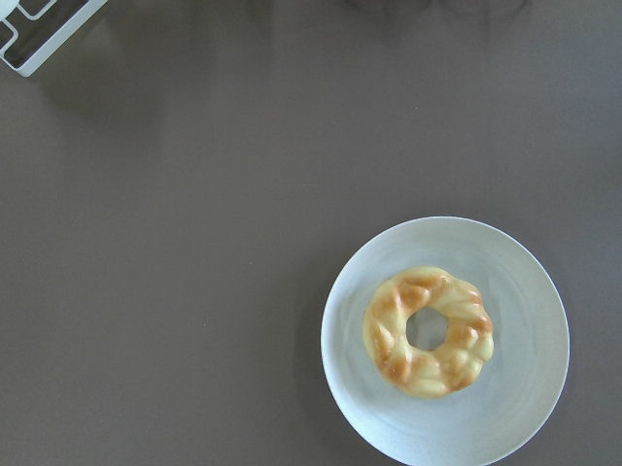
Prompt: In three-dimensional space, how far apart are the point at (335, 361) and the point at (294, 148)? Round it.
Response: 19 centimetres

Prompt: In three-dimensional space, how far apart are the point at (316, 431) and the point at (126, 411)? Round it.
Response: 16 centimetres

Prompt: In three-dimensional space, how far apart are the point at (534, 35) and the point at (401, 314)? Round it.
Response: 29 centimetres

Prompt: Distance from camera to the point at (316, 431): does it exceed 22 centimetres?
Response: yes

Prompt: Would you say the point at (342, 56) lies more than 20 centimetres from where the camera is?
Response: yes

